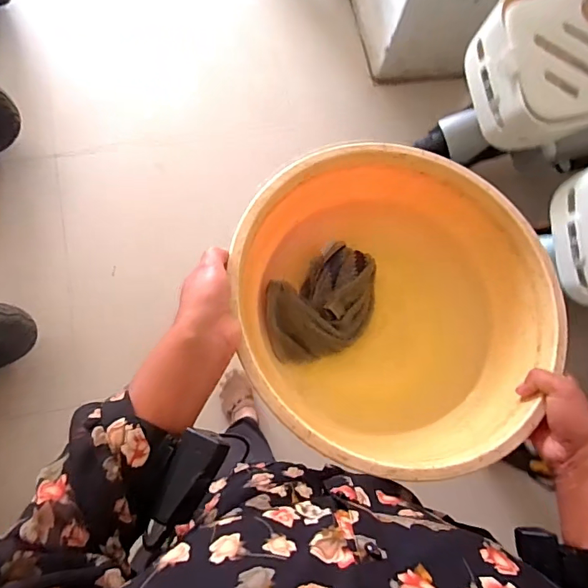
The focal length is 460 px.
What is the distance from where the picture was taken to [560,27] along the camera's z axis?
0.990 m

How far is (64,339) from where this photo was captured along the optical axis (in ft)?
5.042

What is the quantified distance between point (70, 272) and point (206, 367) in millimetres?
1341

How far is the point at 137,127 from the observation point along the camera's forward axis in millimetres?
1688

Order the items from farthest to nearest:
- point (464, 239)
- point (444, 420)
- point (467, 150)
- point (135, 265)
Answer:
point (135, 265)
point (467, 150)
point (464, 239)
point (444, 420)

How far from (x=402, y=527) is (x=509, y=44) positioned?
99.2 centimetres

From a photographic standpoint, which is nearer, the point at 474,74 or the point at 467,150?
the point at 474,74

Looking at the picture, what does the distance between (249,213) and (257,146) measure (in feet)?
4.778

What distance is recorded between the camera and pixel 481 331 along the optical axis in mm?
601

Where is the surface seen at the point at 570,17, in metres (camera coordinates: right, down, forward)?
(0.590, -0.591, 0.991)

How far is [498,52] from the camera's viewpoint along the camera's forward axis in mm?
977

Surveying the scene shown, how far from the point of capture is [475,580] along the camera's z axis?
0.904 feet

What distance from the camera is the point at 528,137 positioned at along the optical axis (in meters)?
1.056

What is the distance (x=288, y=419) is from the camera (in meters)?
0.429

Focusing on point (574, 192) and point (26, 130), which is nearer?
point (574, 192)

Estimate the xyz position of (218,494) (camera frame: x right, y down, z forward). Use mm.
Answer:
(-84, 222, 514)

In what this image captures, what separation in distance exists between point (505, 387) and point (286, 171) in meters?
0.349

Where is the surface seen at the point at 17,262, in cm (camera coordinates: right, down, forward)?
(-92.0, -10.5, 154.3)

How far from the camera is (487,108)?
1.069 m

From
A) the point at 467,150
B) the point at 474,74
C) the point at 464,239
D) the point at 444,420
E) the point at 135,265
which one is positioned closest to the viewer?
the point at 444,420

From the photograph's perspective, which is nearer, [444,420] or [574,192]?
[444,420]

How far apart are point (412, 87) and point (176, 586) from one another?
1978 mm

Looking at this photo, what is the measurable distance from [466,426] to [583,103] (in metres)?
0.844
